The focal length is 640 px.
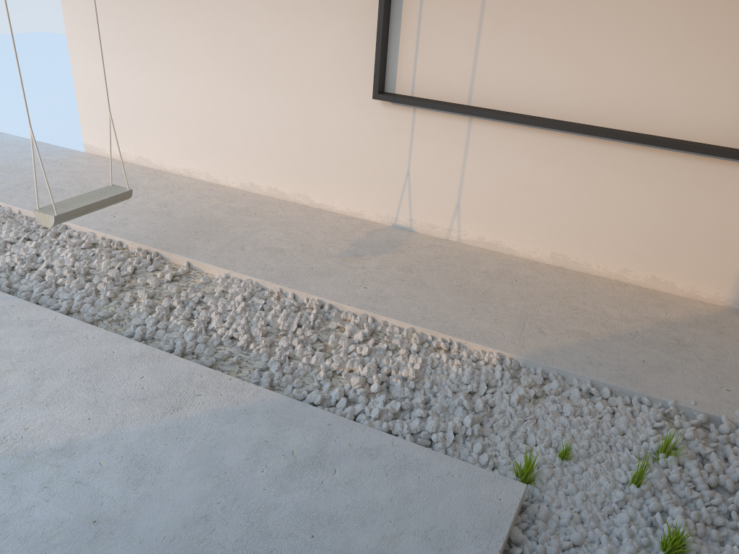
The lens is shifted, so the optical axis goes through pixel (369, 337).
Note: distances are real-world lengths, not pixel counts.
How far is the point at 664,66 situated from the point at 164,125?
3164 millimetres

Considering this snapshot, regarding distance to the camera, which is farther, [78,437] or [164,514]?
[78,437]

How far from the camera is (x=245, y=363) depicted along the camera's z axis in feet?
8.73

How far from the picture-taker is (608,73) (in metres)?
3.07

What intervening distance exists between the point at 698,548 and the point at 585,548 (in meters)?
0.33

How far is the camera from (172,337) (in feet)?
9.05

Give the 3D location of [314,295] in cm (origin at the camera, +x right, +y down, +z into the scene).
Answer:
(-27, -20, 312)

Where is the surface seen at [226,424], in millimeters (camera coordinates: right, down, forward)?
(-482, 294, 2142)

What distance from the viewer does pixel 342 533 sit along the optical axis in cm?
177

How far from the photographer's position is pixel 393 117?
367cm

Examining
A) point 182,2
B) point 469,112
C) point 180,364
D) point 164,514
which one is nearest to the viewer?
point 164,514

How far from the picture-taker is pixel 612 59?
9.97ft

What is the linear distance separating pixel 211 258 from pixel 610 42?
7.35 feet

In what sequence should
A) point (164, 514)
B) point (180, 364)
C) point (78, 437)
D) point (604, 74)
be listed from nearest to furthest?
point (164, 514)
point (78, 437)
point (180, 364)
point (604, 74)

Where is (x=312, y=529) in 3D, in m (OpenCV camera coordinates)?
(-0.16, 0.54, 1.78)

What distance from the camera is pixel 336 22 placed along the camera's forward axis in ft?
11.7

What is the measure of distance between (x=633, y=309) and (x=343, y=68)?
2.10m

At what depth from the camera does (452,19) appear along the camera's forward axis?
3.28 meters

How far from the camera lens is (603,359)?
2783 millimetres

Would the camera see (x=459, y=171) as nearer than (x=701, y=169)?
No

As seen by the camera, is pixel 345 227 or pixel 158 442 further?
pixel 345 227

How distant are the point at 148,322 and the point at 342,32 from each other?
199cm

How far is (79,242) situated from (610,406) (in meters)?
2.89
